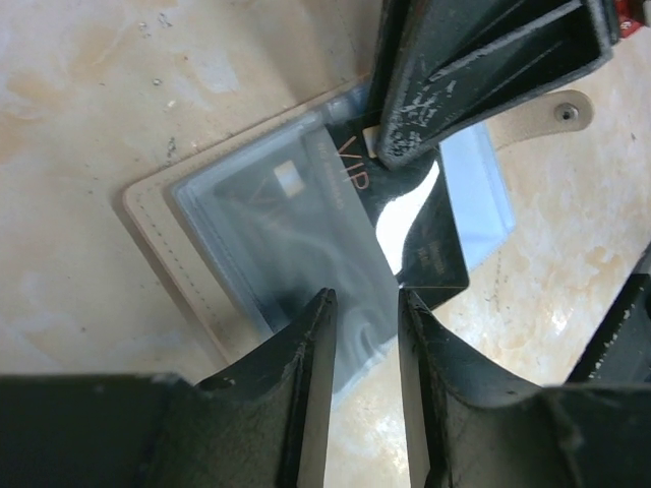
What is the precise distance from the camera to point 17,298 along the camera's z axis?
12.1 cm

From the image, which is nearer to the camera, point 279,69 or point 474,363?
point 474,363

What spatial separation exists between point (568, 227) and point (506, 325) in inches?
3.35

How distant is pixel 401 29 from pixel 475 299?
13.4 cm

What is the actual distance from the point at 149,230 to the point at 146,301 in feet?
0.070

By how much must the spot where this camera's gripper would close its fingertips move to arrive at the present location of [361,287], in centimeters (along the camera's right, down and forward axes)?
(0.0, -0.3, 1.7)

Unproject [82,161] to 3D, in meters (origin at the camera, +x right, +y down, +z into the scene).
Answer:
(-0.067, -0.023, 0.128)

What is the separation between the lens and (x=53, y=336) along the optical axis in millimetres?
125

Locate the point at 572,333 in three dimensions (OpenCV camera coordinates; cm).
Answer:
(15.9, 5.8, 26.8)

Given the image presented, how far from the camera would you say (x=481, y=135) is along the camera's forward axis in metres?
0.201

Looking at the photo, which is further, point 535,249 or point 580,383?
point 580,383

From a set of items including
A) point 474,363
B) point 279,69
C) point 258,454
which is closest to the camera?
point 258,454

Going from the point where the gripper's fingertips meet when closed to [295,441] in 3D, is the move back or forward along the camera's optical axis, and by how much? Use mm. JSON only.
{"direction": "back", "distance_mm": 82}

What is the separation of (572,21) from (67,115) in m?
0.149

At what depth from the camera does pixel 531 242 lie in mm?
243

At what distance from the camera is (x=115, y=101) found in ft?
0.433

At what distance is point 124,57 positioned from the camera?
133 millimetres

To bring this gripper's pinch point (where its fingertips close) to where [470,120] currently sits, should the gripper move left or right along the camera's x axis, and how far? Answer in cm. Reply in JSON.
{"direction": "right", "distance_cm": 3.7}

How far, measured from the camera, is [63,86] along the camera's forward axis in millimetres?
125

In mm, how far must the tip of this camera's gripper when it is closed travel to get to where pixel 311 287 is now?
20

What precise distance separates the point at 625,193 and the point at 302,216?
279mm

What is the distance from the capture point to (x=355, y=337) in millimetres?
165

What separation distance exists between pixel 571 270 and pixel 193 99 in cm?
24.3

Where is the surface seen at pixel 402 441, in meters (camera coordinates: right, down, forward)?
(0.034, 0.088, 0.192)

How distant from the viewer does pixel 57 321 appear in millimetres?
126

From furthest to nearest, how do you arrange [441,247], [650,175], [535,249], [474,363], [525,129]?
1. [650,175]
2. [535,249]
3. [525,129]
4. [441,247]
5. [474,363]

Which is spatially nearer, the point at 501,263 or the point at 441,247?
the point at 441,247
